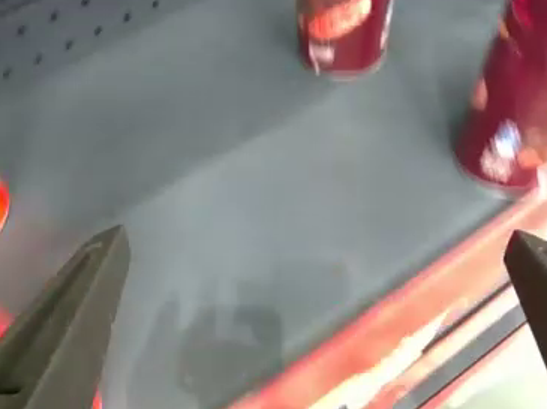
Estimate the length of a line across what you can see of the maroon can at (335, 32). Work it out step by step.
Actual size ≈ 6.1 cm
Edge pixels: (298, 32), (387, 32)
Apparent size = 387 - 298 = 89 px
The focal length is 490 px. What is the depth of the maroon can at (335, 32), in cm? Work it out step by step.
Depth = focal length * actual size / apparent size = 490 * 6.1 / 89 = 33.6 cm
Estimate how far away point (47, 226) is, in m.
0.309
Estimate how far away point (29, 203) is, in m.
0.319
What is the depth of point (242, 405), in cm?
24.5
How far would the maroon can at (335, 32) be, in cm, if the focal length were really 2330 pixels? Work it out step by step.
Depth = focal length * actual size / apparent size = 2330 * 6.1 / 89 = 159.7 cm
